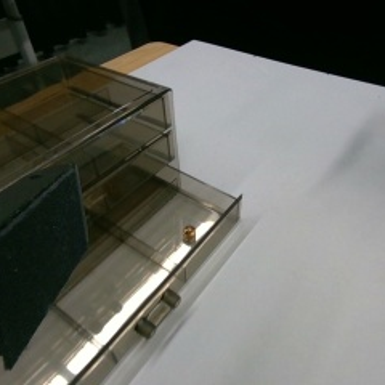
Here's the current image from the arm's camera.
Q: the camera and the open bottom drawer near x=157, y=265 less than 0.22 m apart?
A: no
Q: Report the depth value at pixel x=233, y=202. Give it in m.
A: 0.280
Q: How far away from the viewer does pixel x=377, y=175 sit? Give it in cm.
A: 34.1
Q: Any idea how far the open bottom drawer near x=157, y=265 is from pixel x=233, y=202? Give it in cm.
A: 7.7
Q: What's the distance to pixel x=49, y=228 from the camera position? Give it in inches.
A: 3.0
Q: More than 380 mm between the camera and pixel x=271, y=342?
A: no
